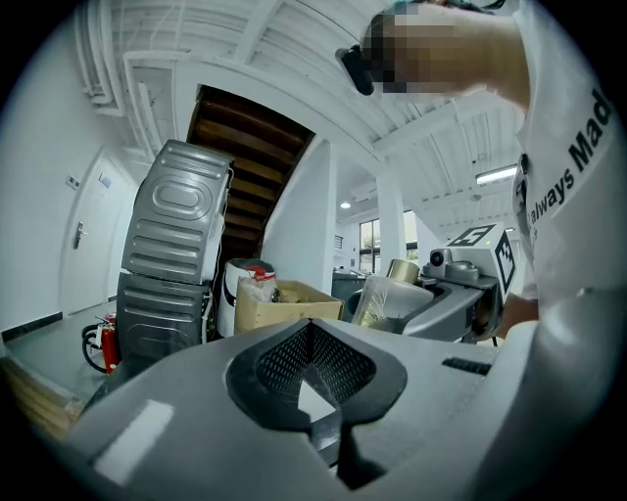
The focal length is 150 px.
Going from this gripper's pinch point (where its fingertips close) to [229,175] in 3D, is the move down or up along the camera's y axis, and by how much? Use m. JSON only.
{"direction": "up", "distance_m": 0.606}

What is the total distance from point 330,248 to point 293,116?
1.282m

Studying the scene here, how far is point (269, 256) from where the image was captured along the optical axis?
2.217 metres

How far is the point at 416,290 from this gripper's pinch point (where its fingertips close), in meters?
0.080

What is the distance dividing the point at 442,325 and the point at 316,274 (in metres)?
1.131

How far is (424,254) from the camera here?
13.291ft

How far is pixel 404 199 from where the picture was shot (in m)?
2.375

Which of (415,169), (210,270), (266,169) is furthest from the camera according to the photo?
(415,169)

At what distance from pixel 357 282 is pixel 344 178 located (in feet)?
7.178

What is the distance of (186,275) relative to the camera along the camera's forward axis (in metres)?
0.650

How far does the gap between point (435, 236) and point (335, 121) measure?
4.628 metres

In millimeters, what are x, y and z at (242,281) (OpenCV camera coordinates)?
(-468, 212, 908)

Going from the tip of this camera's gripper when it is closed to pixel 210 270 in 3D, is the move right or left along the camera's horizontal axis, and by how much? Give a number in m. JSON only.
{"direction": "left", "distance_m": 0.617}

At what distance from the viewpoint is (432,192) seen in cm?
234.2

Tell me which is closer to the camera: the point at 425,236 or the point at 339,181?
the point at 339,181

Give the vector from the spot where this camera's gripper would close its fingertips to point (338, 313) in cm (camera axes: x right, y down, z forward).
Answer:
(14.8, 34.8, 75.8)

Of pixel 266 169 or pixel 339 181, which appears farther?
pixel 339 181

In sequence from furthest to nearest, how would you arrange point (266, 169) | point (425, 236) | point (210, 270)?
1. point (425, 236)
2. point (266, 169)
3. point (210, 270)

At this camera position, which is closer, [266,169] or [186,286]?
[186,286]

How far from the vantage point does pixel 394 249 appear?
5.034ft

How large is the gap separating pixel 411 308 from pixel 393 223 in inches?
69.21

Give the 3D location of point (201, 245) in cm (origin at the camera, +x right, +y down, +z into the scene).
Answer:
(-62.8, -2.4, 71.2)

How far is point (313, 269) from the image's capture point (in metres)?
1.244

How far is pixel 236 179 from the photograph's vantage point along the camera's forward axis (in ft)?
5.377

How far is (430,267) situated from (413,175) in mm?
2719

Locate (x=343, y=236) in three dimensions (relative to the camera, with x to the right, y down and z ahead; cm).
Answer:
(94.4, -41.2, 458.2)

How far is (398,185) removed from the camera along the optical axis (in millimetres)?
1740
